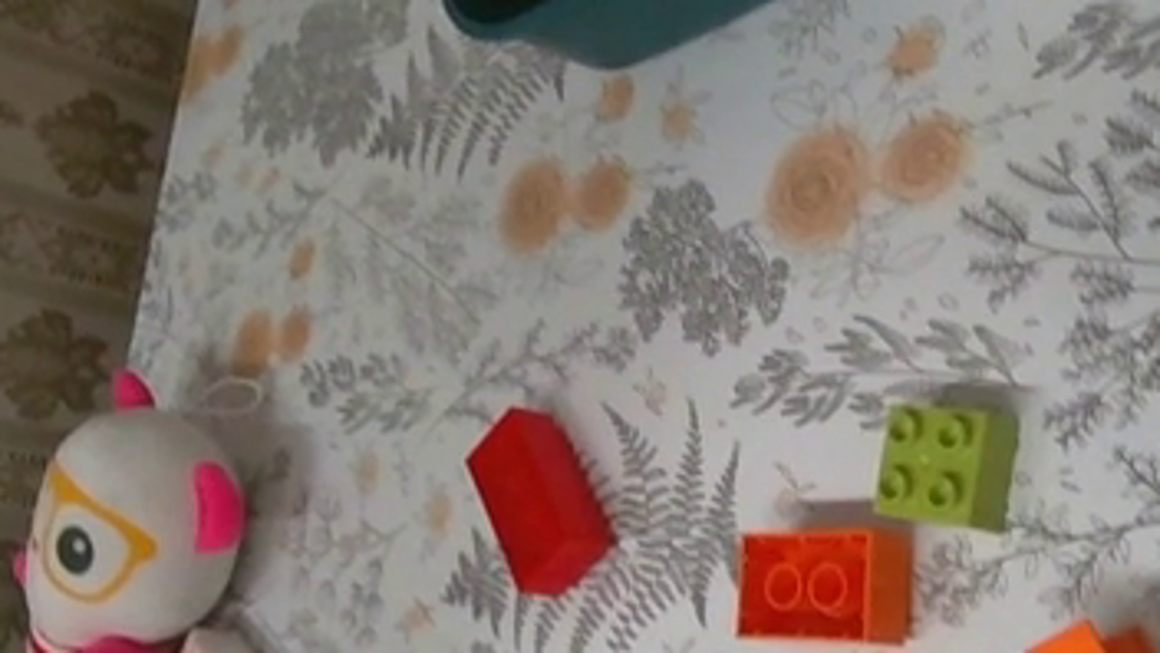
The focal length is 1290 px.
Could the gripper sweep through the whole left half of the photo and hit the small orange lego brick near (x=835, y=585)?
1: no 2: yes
1
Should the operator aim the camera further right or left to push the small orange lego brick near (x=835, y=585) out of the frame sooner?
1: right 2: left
2
